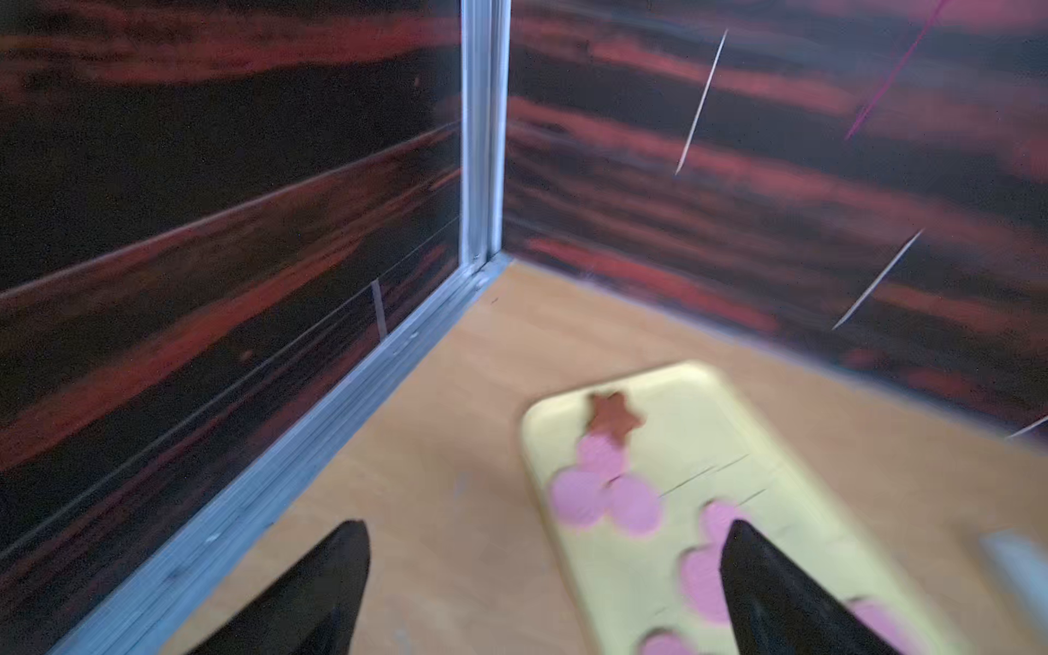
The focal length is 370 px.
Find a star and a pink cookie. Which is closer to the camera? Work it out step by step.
Star: at (613, 419), depth ≈ 34.3 cm
Pink cookie: at (576, 487), depth ≈ 29.0 cm
Comparison: 29.0 < 34.3
Answer: pink cookie
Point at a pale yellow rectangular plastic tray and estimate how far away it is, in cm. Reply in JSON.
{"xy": [700, 433], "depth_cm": 34.5}
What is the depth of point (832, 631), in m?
0.06
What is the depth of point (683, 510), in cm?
28.9
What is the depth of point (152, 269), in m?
0.21
